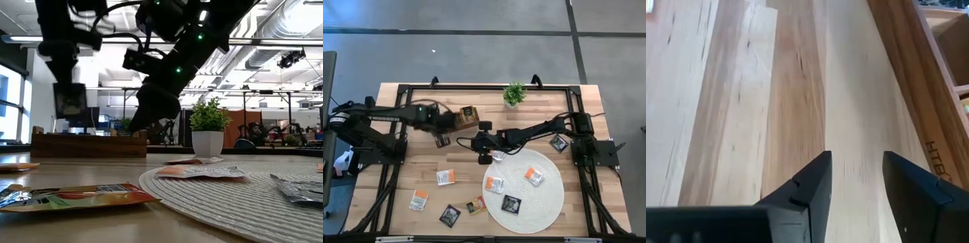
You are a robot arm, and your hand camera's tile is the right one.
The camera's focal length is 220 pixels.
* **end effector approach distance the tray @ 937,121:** 7.6 cm
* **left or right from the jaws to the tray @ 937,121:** Right
